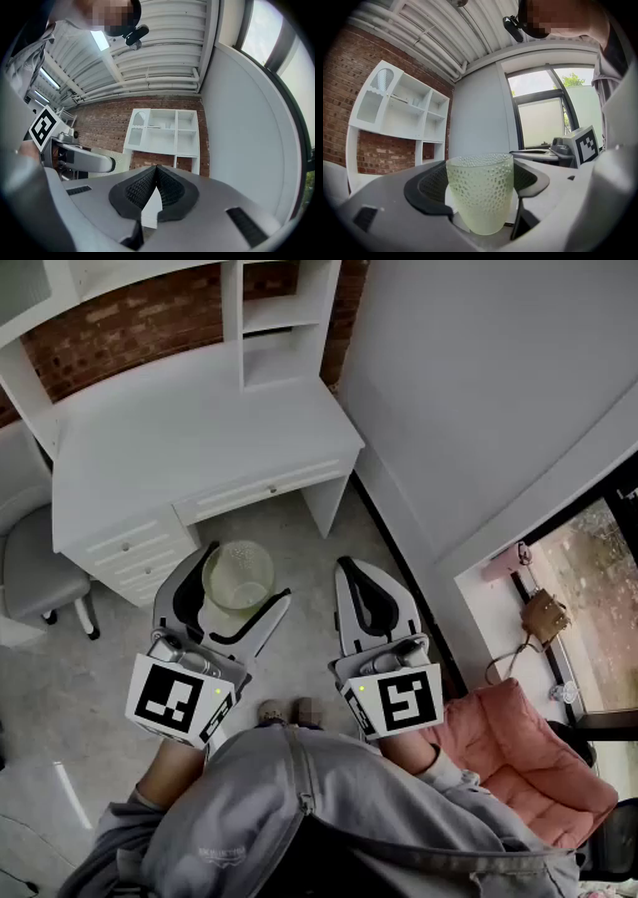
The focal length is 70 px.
**Question:** Find the distance between the spot at pixel (491,111) and the camera. Answer in cm. Number only.
**Answer:** 100.8

**Question:** What's the distance to the spot at pixel (512,93) from the camera position in cm? Number only.
**Answer:** 129.1

**Question:** Kindly provide the distance between the spot at pixel (491,111) and the spot at pixel (529,162). Answer in cm. Number only.
**Answer:** 95.9

**Question:** Say whether the spot at pixel (522,66) is located less than 50 cm from the camera that shot this. Write 1 for yes and 0 for no.
**Answer:** 0

**Question:** What's the 3D distance the spot at pixel (505,69) to the spot at pixel (512,93) in cm? Number only.
**Answer:** 54.3

**Question:** please estimate depth for the spot at pixel (529,162)
Answer in cm. Number only.
**Answer:** 8.3

